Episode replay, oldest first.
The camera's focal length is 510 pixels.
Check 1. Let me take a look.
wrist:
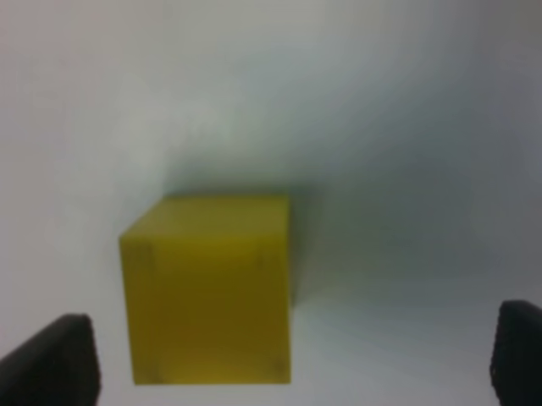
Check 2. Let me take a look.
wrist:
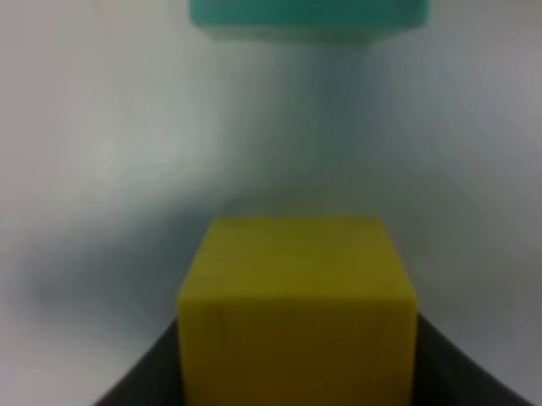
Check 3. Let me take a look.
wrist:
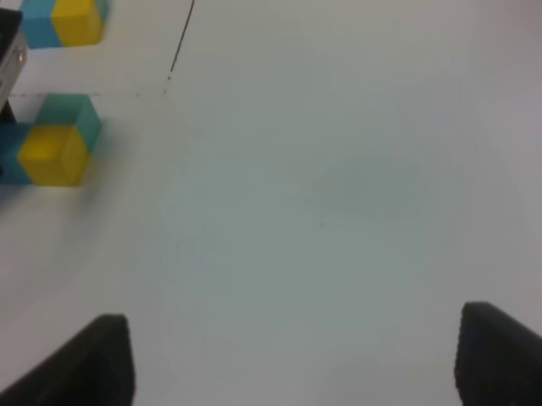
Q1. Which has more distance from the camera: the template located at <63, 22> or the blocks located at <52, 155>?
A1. template

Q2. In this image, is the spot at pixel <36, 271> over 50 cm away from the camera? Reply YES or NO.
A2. NO.

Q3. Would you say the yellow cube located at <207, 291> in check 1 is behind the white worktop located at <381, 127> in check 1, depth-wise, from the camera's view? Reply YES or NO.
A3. NO.

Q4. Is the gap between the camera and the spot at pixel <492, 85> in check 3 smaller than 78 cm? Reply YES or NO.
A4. YES.

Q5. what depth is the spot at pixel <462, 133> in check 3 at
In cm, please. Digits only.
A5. 45.9

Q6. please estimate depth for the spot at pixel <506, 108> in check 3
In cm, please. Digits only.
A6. 47.4

